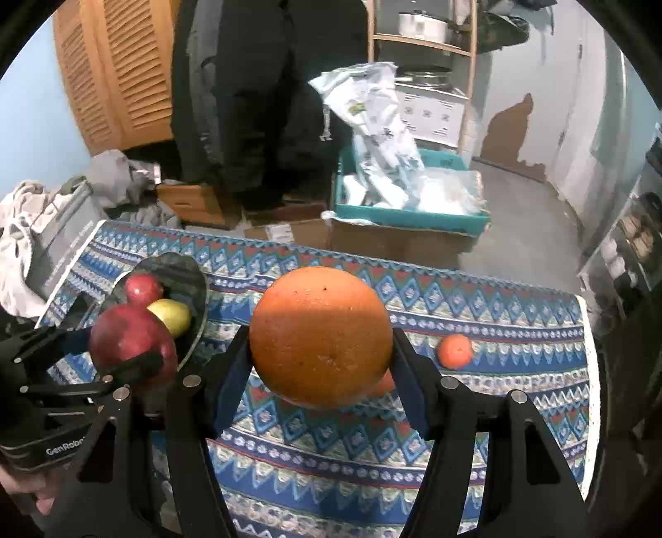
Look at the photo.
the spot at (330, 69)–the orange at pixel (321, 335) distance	61.7 cm
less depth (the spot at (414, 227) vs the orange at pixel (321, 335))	the orange at pixel (321, 335)
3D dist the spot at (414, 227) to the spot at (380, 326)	47.2 cm
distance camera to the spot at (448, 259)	59.5 cm
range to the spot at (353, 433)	25.2 cm
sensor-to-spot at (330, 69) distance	46.6 cm
